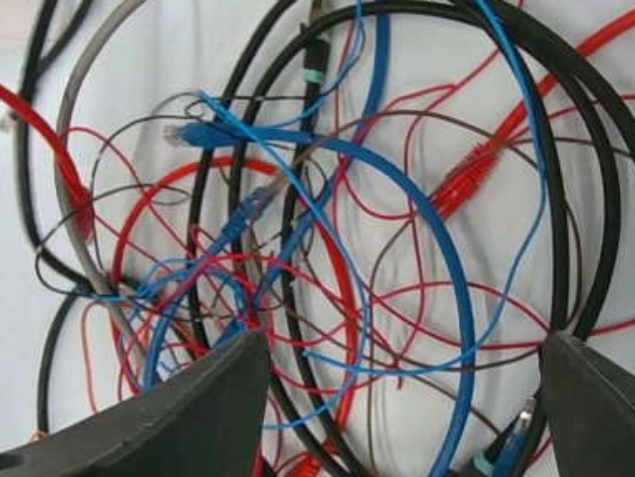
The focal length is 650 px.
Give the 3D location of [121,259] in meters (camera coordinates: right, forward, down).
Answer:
(-0.120, 0.421, 0.013)

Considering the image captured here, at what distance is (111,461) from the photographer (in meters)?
0.08

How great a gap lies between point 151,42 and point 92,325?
18.8 cm

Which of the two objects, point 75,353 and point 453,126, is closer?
point 453,126

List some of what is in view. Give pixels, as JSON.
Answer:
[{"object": "blue cable", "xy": [448, 252]}, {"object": "black cable", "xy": [601, 153]}]

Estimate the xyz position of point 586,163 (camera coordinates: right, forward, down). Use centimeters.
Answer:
(10.7, 24.9, -3.0)

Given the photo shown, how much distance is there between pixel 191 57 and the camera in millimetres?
399

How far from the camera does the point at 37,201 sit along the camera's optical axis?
498mm

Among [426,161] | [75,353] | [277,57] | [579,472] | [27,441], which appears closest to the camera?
[579,472]

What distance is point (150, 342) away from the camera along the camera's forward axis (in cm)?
40.1

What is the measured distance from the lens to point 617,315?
23.9 centimetres

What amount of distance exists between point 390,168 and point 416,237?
35 millimetres

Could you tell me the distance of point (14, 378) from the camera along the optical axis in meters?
0.51

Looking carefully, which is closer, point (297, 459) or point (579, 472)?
point (579, 472)

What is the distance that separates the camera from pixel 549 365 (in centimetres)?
13.8

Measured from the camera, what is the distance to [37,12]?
0.45 metres

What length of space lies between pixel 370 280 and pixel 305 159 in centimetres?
7.2

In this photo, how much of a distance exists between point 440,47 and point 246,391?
0.703 feet
